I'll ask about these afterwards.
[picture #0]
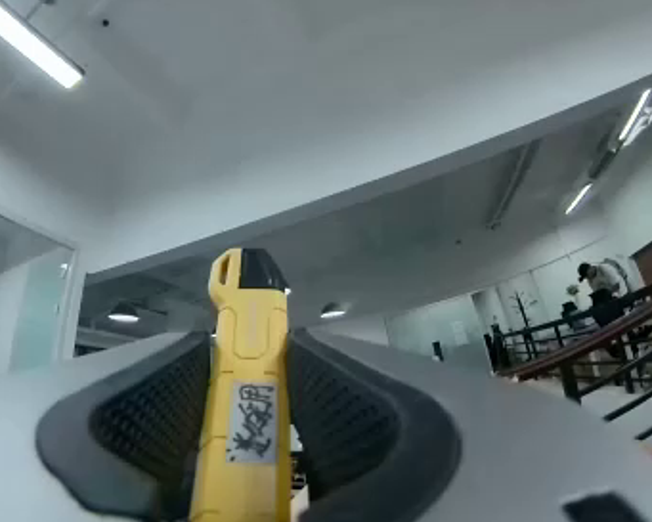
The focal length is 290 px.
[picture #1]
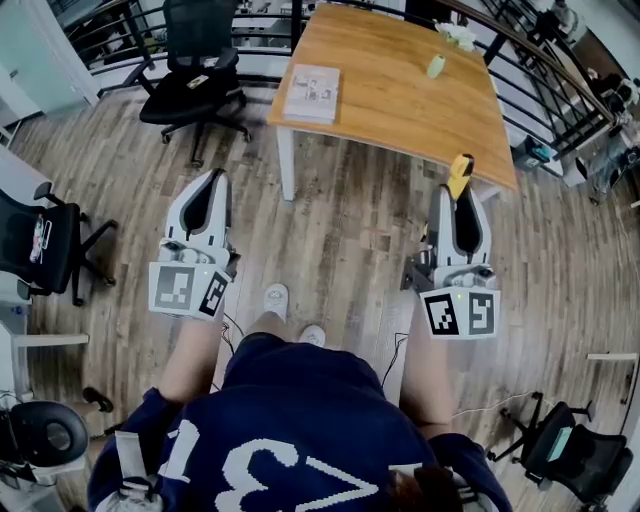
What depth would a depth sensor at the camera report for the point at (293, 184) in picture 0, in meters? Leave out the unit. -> 1.86
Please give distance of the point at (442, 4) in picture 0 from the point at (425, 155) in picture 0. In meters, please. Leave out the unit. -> 1.67
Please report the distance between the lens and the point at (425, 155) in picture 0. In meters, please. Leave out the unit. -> 1.65
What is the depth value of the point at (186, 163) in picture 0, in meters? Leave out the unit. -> 2.26
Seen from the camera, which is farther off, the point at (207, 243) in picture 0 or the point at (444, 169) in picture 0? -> point at (207, 243) in picture 0
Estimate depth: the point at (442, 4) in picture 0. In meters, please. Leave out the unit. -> 1.95
